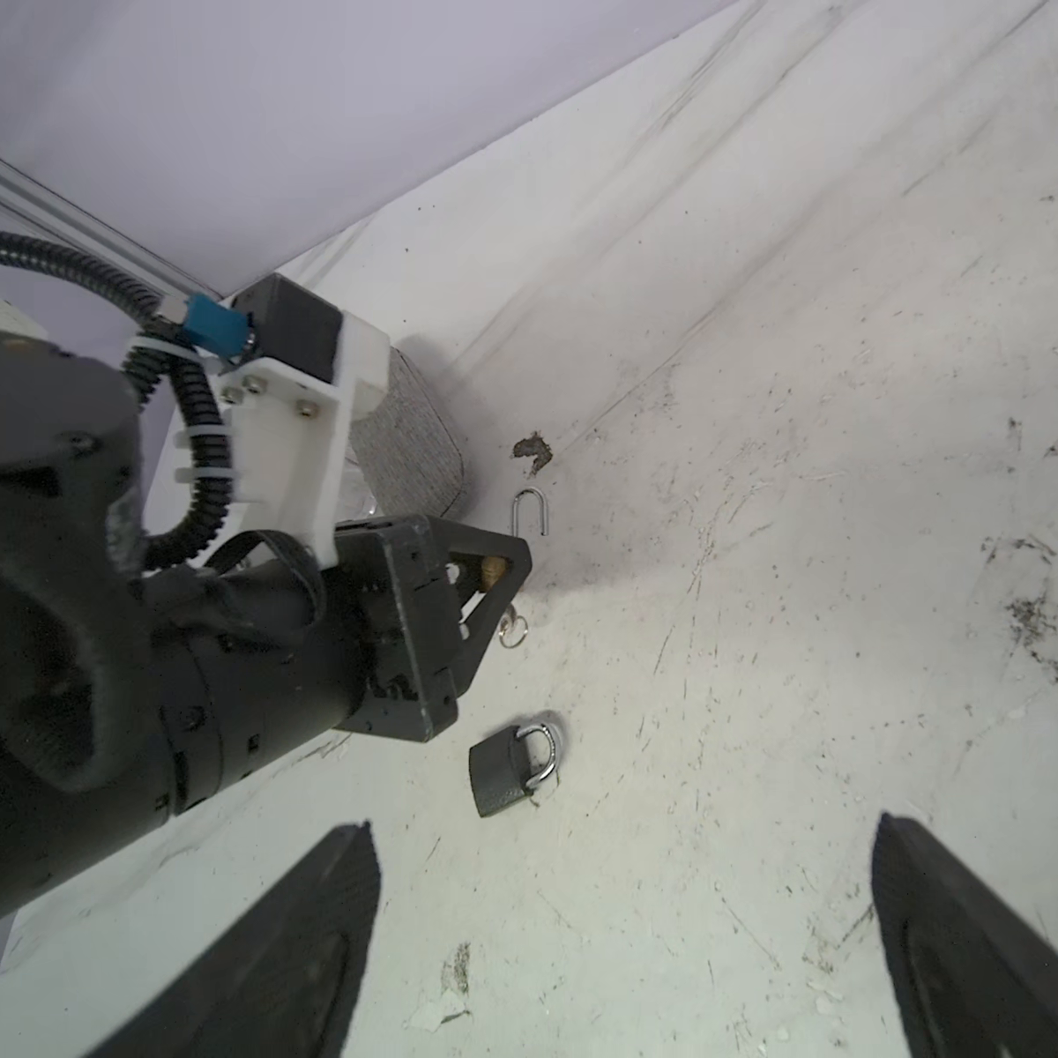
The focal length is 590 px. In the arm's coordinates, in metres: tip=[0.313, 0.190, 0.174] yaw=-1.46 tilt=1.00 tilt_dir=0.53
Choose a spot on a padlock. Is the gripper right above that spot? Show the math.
Padlock: at (506, 777)
Spot straight below the gripper: (842, 815)
Error right in the picture ≈ -0.147 m
Error up in the picture ≈ 0.013 m
Picture right, in the arm's axes = (cos(yaw), sin(yaw)) = (cos(-1.46), sin(-1.46)) = (0.111, -0.994)
Picture up, in the arm's axes = (-sin(yaw), cos(yaw)) = (0.994, 0.111)
Move = error right × picture right + error up × picture up = -0.147 × (0.111, -0.994) + 0.013 × (0.994, 0.111) = (-0.003, 0.148) m
Goal = tip + move = (0.313, 0.190) + (-0.003, 0.148) = (0.310, 0.338) m
Distance to move = √((-0.003)² + 0.148²) = 0.148 m
Lined up (within 0.02 m)? 0.148 ≥ 0.02, so no
